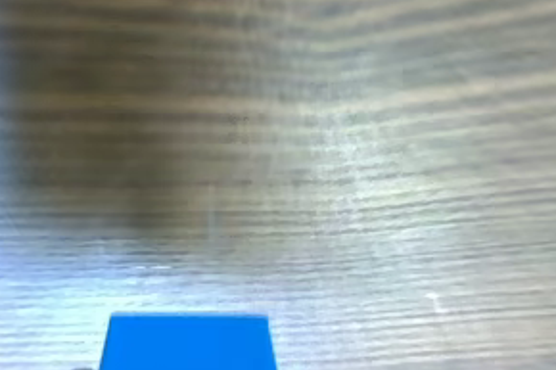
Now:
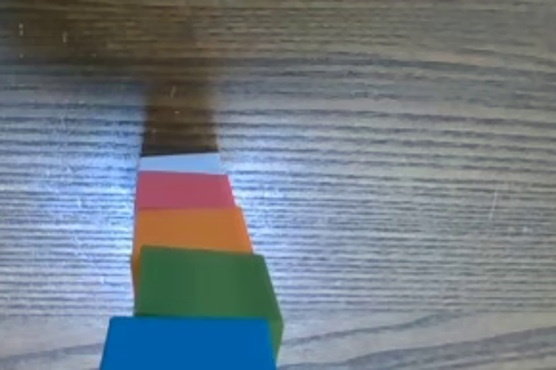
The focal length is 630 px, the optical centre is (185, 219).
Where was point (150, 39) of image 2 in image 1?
out of view
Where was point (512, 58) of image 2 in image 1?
[47, 8]
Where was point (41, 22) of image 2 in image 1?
out of view
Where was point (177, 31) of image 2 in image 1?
out of view
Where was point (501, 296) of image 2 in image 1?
out of view
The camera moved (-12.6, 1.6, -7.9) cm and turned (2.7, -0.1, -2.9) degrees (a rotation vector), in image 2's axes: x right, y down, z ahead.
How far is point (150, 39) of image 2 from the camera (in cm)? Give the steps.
In image 1: out of view, so can't triangulate
Depth: about 19.0 cm
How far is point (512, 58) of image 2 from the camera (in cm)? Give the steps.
In image 1: (47, 8)
Lens distortion: small
Corrected for the turn = (47, 8) rotated by (-2.7, 0.1, 2.9) degrees = (60, 34)
Disparity in x = 60 - 512 = -452 px
Pixels from centre = 60 - 185 = -125 px
Depth = (focal length * move right - pixels from centre * move ahead) / disparity = (630 * (-12.6) - (-125) * (-7.9)) / (-452) = (-7938 - 987.5) / (-452) = -8925.5 / (-452) = 19.7 cm
